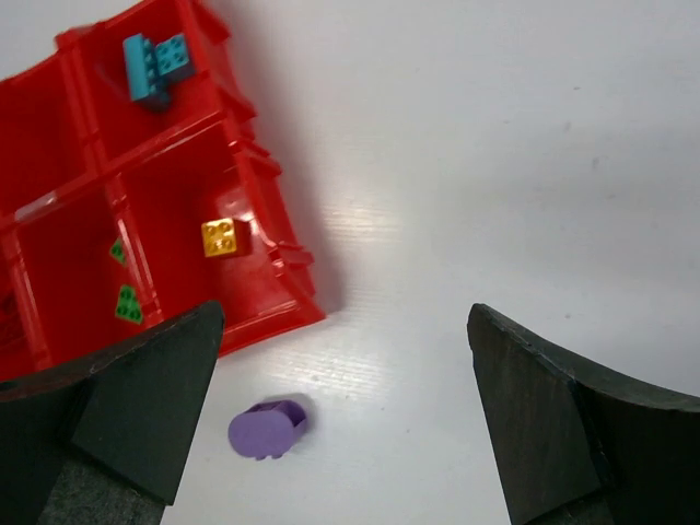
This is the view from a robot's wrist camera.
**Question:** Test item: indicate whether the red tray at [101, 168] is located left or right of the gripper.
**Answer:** Looks like left.

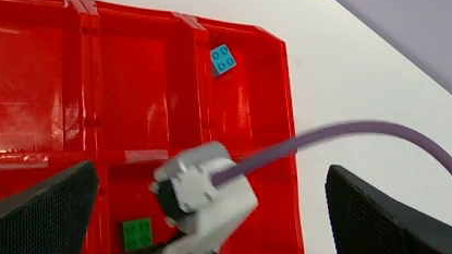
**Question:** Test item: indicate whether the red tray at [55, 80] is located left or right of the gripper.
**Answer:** Looks like left.

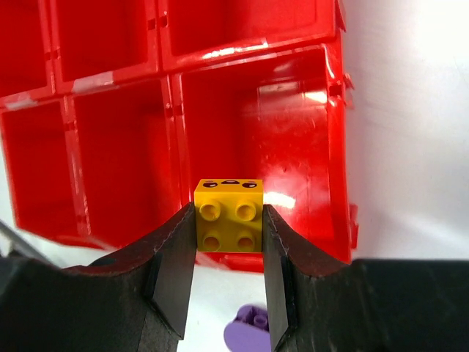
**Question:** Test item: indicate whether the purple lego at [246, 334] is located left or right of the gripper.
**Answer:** Looks like right.

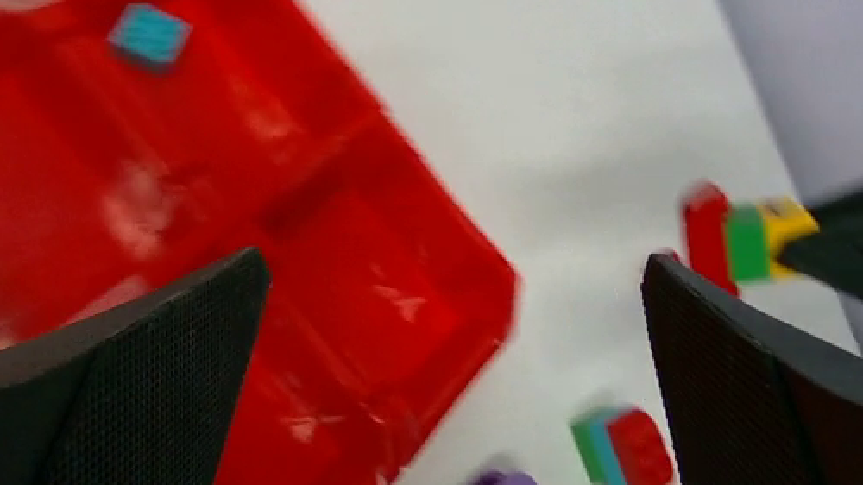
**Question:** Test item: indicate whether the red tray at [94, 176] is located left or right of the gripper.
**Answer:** Looks like left.

